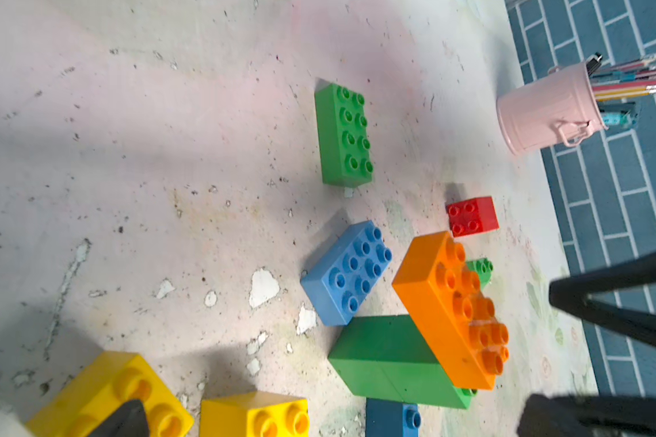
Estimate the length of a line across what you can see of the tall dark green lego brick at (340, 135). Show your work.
True span ≈ 3.4 cm
Edge pixels: (319, 137), (366, 133)
Span in pixels = sqrt((366 - 319)^2 + (137 - 133)^2) = 47 px
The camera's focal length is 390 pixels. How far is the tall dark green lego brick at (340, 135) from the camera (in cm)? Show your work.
Depth = focal length * true span / span in pixels = 390 * 3.4 / 47 = 28.2 cm
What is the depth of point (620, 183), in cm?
66.2
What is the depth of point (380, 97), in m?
0.342
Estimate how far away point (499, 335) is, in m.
0.179
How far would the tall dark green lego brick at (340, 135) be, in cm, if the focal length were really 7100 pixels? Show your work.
Depth = focal length * true span / span in pixels = 7100 * 3.4 / 47 = 513.6 cm
